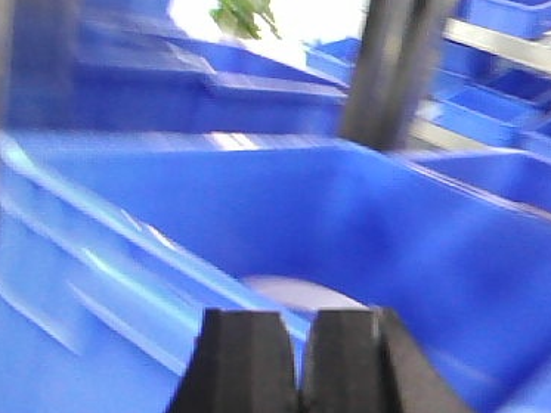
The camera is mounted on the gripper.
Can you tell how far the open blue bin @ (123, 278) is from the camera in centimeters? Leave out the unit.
34.6

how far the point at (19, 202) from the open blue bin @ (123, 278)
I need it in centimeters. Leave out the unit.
9.7

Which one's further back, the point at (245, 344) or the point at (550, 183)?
point at (550, 183)

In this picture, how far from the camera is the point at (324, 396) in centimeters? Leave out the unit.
9.4

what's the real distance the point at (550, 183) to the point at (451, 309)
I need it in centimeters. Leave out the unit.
51.9

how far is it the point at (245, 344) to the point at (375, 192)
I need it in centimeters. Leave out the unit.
64.5

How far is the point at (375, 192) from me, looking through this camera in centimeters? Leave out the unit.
73.8

